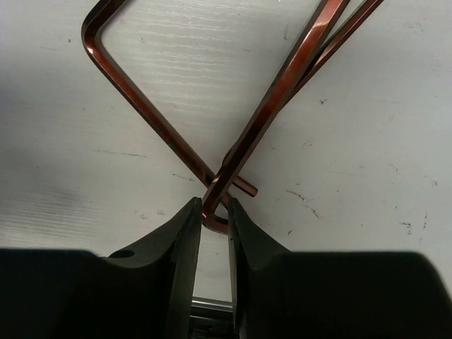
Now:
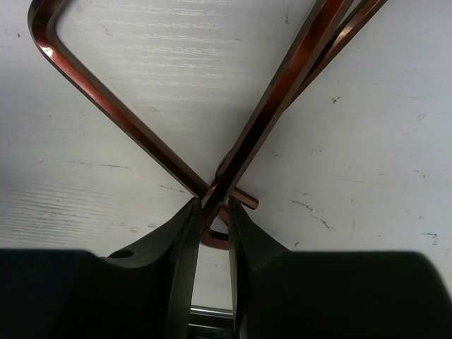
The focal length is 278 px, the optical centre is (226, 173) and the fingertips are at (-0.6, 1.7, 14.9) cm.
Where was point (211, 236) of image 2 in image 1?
[215, 220]
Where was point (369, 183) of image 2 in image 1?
[351, 175]
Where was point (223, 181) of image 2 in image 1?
[226, 172]
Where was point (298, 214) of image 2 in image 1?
[291, 203]
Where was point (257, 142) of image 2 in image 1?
[255, 139]
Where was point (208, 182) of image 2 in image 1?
[214, 172]
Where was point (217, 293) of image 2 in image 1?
[217, 282]
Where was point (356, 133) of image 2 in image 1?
[340, 130]
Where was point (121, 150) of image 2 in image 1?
[142, 140]
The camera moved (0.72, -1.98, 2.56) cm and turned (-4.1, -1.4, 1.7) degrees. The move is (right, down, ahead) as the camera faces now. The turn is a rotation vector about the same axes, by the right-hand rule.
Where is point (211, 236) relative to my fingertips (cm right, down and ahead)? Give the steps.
Same point in image 1: (215, 220)
Lens distortion: small
Without the rotation = (215, 220) rotated by (4.1, 1.4, -1.7) degrees = (223, 200)
Parallax in y = 200 - 236 = -36 px
Pixels from centre = 200 - 173 = 27 px
Depth = (focal length * move down - pixels from centre * move ahead) / parallax = (278 * (-1.98) - 27 * 2.56) / (-36) = (-550.44 - 69.12) / (-36) = -619.56 / (-36) = 17.2 cm
Right of the camera = (x - centre x) * depth / focal length = (211 - 226) * 17.2 / 278 = -0.9 cm
Down from the camera = (y - centre y) * depth / focal length = (236 - 173) * 17.2 / 278 = 3.9 cm
From the fingertips = (right, down, depth) - fingertips = (-0.9, 3.9, 17.2) - (-0.6, 1.7, 14.9) = (-0.3, 2.2, 2.3) cm
Between the fingers? no
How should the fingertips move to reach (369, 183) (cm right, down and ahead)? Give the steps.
Same point in image 1: (351, 175)
Lens distortion: small
Without the rotation = (351, 175) rotated by (4.1, 1.4, -1.7) degrees = (359, 151)
Parallax in y = 151 - 183 = -32 px
Pixels from centre = 151 - 173 = -22 px
Depth = (focal length * move down - pixels from centre * move ahead) / parallax = (278 * (-1.98) - (-22) * 2.56) / (-32) = (-550.44 - (-56.32)) / (-32) = -494.12 / (-32) = 15.4 cm
Right of the camera = (x - centre x) * depth / focal length = (369 - 226) * 15.4 / 278 = 7.9 cm
Down from the camera = (y - centre y) * depth / focal length = (183 - 173) * 15.4 / 278 = 0.6 cm
From the fingertips = (right, down, depth) - fingertips = (7.9, 0.6, 15.4) - (-0.6, 1.7, 14.9) = (8.5, -1.1, 0.5) cm
Between the fingers? no
